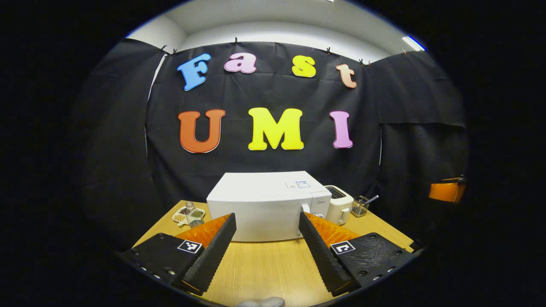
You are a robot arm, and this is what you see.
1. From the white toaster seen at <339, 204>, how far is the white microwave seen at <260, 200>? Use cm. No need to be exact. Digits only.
31
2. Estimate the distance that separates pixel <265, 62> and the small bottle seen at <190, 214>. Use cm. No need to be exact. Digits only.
103
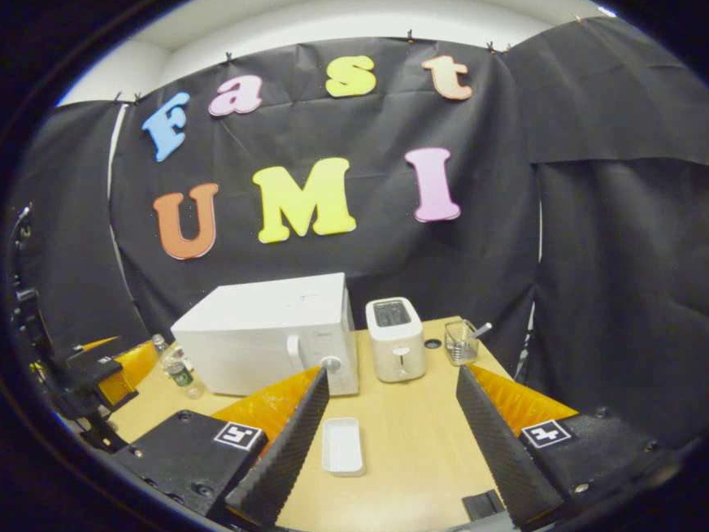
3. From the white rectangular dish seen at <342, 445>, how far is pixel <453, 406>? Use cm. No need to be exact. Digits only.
26
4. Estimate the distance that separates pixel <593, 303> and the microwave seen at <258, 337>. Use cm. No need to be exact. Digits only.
100
